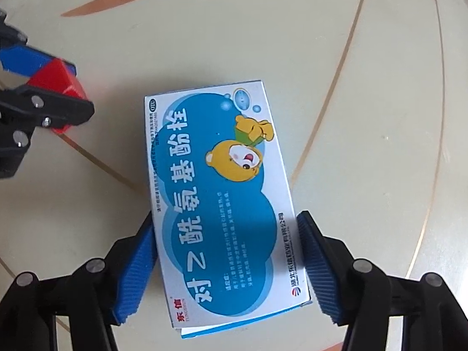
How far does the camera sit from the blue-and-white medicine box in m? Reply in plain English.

Somewhere near 0.107m.

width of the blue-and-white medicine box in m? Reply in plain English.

roughly 0.059m

